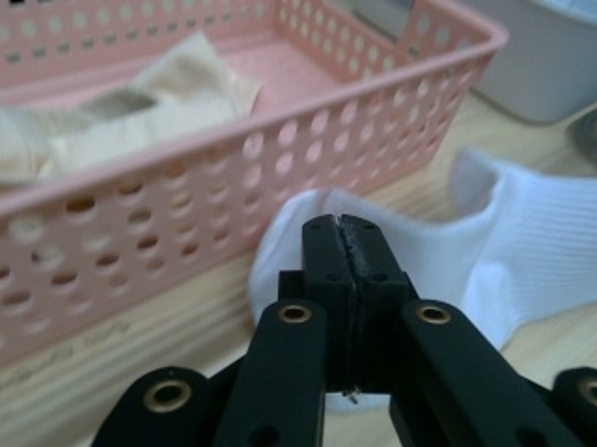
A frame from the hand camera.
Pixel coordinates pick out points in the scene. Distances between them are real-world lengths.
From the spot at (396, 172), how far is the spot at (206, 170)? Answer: 12.7 cm
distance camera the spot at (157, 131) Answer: 19.7 cm
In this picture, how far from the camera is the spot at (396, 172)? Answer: 23.2 cm
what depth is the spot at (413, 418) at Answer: 6.9 cm
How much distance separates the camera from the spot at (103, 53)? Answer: 28.1 cm
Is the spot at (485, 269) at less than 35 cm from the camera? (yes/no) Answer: yes
